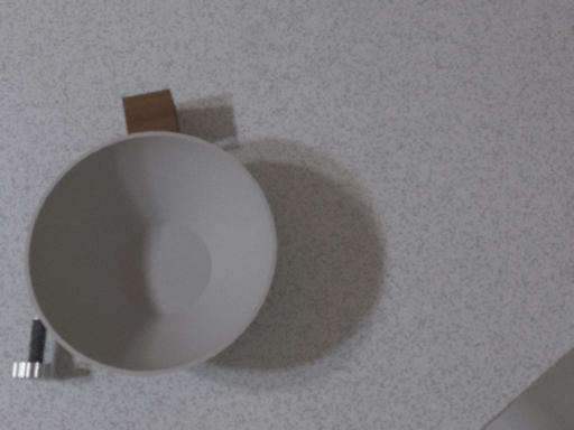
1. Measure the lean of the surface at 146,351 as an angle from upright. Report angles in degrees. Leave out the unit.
40
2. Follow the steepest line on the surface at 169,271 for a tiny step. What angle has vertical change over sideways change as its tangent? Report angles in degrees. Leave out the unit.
0
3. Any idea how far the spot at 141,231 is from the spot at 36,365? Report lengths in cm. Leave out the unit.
10.1
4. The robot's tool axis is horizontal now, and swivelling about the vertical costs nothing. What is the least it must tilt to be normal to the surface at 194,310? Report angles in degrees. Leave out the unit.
51
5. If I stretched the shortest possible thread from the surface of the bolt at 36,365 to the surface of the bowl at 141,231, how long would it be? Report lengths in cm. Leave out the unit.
2.1
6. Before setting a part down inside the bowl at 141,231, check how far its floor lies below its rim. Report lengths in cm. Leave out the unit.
5.0
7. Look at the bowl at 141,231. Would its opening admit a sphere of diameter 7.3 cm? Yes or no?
yes
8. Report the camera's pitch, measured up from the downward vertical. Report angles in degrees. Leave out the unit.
17
